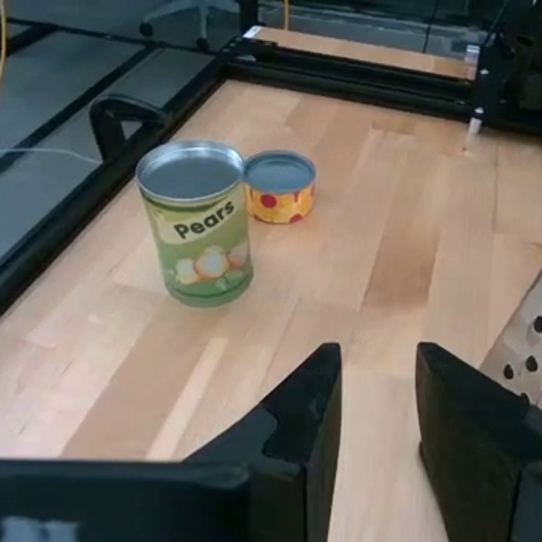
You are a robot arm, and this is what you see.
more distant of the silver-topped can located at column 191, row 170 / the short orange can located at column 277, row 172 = The short orange can.
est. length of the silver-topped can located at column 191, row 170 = 11 centimetres.
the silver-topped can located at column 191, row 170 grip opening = 6 centimetres.
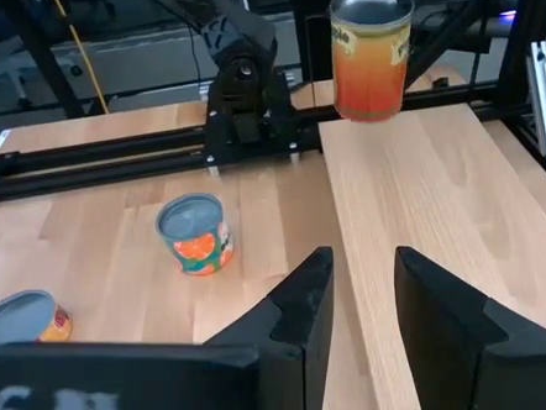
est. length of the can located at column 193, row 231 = 8 centimetres.
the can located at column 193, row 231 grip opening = 6 centimetres.
